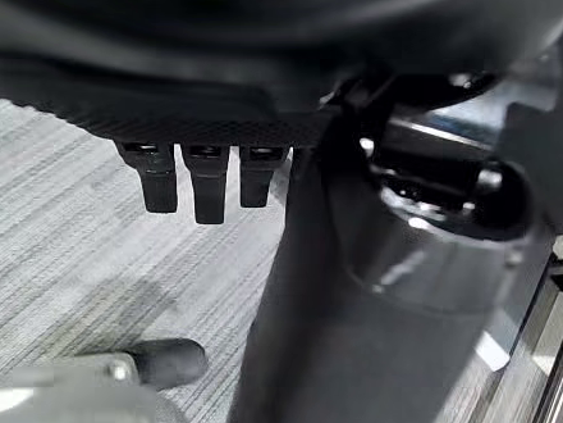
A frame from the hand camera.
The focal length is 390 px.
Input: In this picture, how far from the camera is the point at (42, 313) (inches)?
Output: 21.3
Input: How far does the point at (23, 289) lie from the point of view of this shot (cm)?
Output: 53.8
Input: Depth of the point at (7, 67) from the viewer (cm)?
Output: 5.7
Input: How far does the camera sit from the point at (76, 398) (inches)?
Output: 5.0
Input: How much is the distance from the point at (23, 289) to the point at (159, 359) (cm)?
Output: 22.5
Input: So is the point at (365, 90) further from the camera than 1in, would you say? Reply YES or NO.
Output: YES
